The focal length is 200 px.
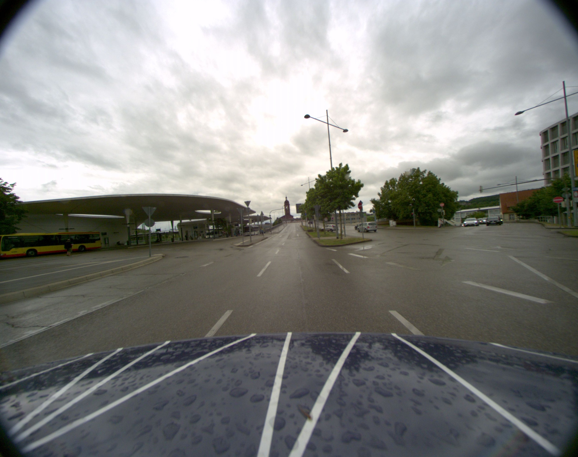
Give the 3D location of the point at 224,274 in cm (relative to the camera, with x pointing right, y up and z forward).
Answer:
(-257, -173, 801)

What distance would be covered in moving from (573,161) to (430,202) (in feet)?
89.6

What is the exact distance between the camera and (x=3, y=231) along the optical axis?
78.6 feet

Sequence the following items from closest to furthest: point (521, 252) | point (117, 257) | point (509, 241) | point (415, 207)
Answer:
point (521, 252)
point (509, 241)
point (117, 257)
point (415, 207)

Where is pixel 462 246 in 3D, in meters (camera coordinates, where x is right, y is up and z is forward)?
(10.28, -0.91, 12.09)

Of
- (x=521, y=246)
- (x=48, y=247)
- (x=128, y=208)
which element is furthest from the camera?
(x=128, y=208)

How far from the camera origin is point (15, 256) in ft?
78.3

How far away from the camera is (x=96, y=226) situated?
49212 mm

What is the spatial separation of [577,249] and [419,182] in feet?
119

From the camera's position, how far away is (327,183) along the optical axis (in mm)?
18246

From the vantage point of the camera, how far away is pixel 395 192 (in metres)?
40.3

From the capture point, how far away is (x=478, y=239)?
15.0m

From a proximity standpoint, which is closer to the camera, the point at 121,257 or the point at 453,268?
the point at 453,268

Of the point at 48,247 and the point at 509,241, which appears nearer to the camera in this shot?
the point at 509,241

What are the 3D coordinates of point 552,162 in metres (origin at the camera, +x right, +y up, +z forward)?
(67.08, 17.37, 51.91)

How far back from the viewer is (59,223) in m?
41.4

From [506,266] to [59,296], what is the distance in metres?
14.4

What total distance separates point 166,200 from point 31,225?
93.8 ft

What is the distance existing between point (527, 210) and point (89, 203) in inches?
2967

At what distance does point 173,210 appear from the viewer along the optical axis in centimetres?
4128

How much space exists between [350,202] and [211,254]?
42.1 ft

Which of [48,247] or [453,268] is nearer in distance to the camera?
[453,268]

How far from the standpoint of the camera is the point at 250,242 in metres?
24.4
